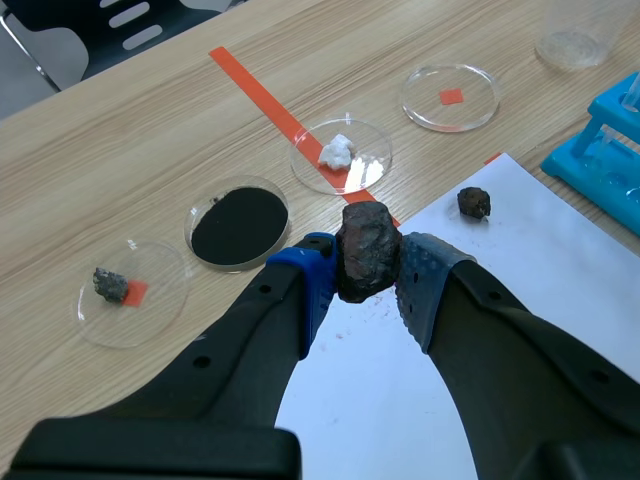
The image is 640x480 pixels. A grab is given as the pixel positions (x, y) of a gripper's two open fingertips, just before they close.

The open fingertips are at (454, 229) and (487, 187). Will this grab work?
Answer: Yes

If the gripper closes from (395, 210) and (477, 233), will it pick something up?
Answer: No

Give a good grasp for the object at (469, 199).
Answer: [[430, 200], [514, 215]]

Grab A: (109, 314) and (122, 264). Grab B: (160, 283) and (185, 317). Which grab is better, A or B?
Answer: A

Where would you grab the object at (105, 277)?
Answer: [[108, 315], [121, 263]]

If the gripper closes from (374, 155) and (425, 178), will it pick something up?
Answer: No

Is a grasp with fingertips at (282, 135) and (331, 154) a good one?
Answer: No

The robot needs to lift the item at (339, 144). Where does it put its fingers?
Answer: [[316, 148], [363, 165]]

